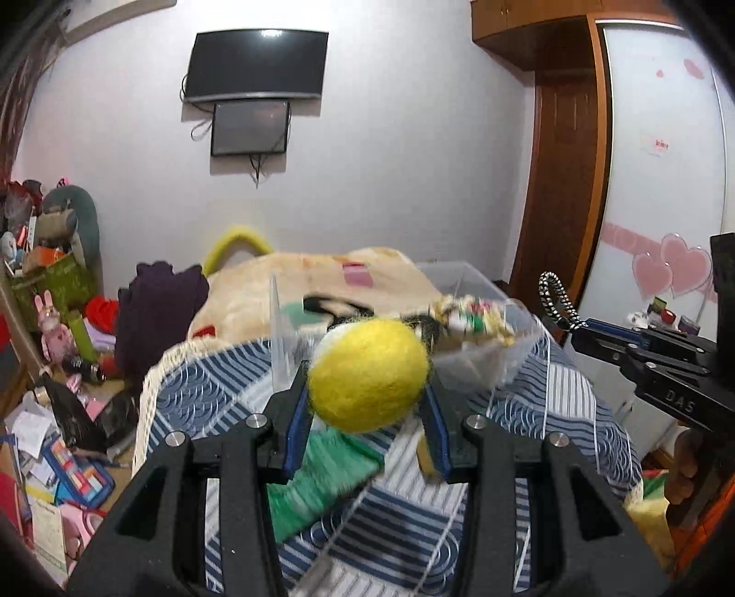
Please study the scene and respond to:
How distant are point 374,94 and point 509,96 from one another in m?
1.214

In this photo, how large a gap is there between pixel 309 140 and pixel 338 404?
61.62 inches

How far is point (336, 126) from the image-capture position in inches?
53.49

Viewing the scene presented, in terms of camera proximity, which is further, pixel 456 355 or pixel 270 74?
pixel 270 74

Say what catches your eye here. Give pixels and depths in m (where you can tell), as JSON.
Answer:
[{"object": "dark purple garment", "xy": [156, 312], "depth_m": 0.564}, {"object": "TV", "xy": [257, 64]}, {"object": "wooden wardrobe", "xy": [565, 184], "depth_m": 1.622}, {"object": "yellow felt ball", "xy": [370, 374], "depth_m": 0.094}, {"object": "beige blanket", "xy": [294, 280], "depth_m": 0.325}]

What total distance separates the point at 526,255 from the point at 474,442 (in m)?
2.451

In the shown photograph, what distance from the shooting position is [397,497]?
0.182 meters

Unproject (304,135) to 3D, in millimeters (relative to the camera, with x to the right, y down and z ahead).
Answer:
(-342, -876, 1322)

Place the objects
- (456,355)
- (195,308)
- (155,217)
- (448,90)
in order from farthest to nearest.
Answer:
(448,90) > (155,217) > (195,308) > (456,355)

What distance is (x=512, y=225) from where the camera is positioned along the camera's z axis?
86.28 inches

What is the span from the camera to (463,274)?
0.373 m

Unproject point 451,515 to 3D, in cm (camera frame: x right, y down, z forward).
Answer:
(6.5, 17.2, 16.6)

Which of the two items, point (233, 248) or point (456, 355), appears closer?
point (456, 355)

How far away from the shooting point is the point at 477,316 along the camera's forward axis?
0.229 m

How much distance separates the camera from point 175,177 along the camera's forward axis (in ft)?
3.732

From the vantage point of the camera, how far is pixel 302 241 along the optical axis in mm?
1594

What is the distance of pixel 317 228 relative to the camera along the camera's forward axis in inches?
62.82

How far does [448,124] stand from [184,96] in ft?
5.275
